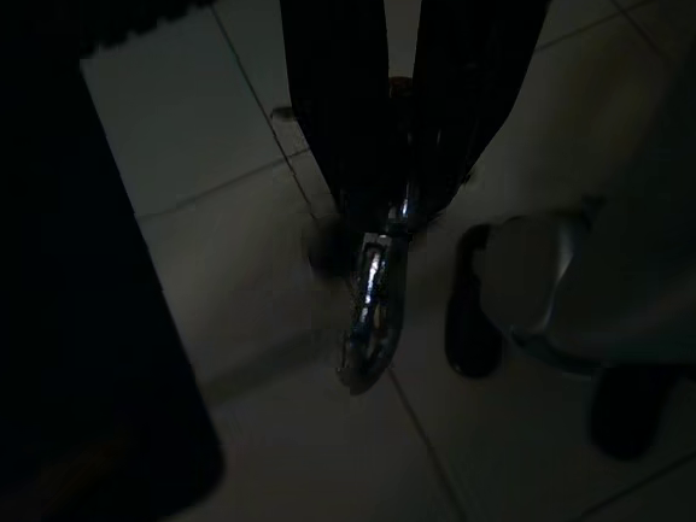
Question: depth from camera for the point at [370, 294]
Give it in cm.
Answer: 9 cm

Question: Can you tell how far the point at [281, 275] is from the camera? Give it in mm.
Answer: 649 mm

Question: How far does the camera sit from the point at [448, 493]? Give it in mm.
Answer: 547 mm

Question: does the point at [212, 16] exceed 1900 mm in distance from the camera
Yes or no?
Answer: no

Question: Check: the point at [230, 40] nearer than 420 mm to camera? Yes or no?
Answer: no

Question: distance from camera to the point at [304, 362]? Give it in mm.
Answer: 609 mm

